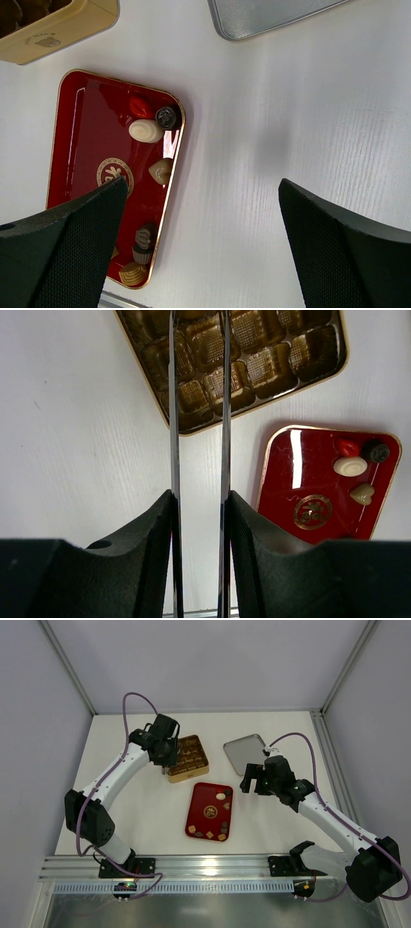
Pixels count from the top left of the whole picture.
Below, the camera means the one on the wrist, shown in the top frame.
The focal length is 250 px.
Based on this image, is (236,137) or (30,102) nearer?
(236,137)

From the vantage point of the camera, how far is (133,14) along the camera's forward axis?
0.273 meters

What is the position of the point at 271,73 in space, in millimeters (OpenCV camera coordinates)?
(61, -76, 237)

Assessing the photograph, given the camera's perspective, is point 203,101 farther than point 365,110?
Yes

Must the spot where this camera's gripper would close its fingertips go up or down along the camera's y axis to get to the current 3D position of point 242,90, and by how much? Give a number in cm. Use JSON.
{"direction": "up", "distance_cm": 8.0}

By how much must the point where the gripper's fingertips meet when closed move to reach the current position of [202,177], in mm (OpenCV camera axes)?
(-1, 8, 125)

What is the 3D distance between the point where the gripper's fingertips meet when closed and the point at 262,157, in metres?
0.118

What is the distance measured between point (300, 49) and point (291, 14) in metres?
0.031

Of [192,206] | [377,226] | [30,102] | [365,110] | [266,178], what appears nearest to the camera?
[377,226]

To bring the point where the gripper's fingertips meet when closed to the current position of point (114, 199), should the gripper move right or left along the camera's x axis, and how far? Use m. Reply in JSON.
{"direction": "left", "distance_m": 0.045}

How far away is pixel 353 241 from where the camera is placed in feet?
0.241

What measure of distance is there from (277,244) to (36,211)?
34.1cm

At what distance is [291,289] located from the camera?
260mm

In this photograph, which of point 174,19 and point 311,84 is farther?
point 174,19

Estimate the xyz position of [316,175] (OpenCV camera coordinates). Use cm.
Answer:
(10.4, 2.1, 23.7)

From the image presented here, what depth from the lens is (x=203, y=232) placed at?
28.3 centimetres

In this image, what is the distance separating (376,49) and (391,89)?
0.118ft

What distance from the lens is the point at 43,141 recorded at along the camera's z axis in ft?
1.121

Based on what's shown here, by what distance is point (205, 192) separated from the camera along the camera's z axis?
27.5 centimetres

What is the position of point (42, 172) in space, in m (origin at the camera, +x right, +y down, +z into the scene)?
(-0.232, 0.026, 0.351)

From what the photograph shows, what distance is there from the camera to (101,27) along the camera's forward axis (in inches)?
10.57

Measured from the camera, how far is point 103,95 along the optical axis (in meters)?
0.298

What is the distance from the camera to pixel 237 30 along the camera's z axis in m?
0.239

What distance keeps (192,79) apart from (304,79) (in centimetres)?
11.0

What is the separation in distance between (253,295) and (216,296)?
0.044 m

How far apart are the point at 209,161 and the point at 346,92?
0.144m

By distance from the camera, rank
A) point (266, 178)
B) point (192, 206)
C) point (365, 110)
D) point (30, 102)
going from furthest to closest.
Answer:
point (30, 102)
point (192, 206)
point (266, 178)
point (365, 110)
